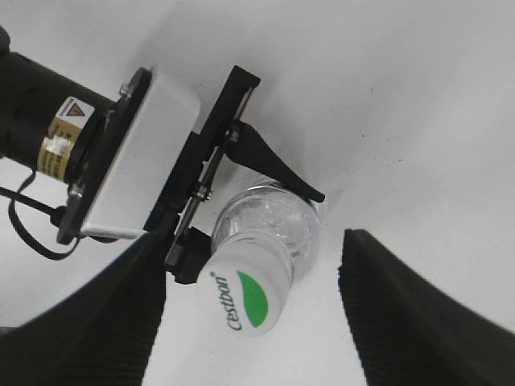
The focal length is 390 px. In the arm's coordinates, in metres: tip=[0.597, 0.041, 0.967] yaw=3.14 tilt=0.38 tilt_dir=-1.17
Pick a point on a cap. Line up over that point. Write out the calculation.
Cap: pixel (243, 300)
Spot straight below the gripper: (265, 240)
Offset right in the image: about -0.006 m
Offset up in the image: about -0.018 m
Image right, in the arm's axes = (cos(yaw), sin(yaw)) = (cos(3.14), sin(3.14)) = (-1.000, 0.002)
Image up, in the arm's axes = (-sin(yaw), cos(yaw)) = (-0.002, -1.000)
Move = offset right * image right + offset up * image up = -0.006 * (-1.000, 0.002) + (-0.018) * (-0.002, -1.000) = (0.006, 0.018) m
Target = tip + move = (0.597, 0.041) + (0.006, 0.018) = (0.603, 0.059) m
Distance to move = sqrt(0.006^2 + 0.018^2) = 0.019 m
Lined up before moving (within 0.02 m)? 0.019 < 0.02, so yes
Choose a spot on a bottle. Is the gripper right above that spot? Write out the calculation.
Bottle: pixel (273, 221)
Spot straight below the gripper: (265, 240)
Offset right in the image: about -0.001 m
Offset up in the image: about -0.002 m
Image right, in the arm's axes = (cos(yaw), sin(yaw)) = (cos(3.14), sin(3.14)) = (-1.000, 0.002)
Image up, in the arm's axes = (-sin(yaw), cos(yaw)) = (-0.002, -1.000)
Move = offset right * image right + offset up * image up = -0.001 * (-1.000, 0.002) + (-0.002) * (-0.002, -1.000) = (0.001, 0.002) m
Target = tip + move = (0.597, 0.041) + (0.001, 0.002) = (0.598, 0.043) m
Distance to move = sqrt(0.001^2 + 0.002^2) = 0.002 m
Lined up (within 0.02 m)? 0.002 < 0.02, so yes
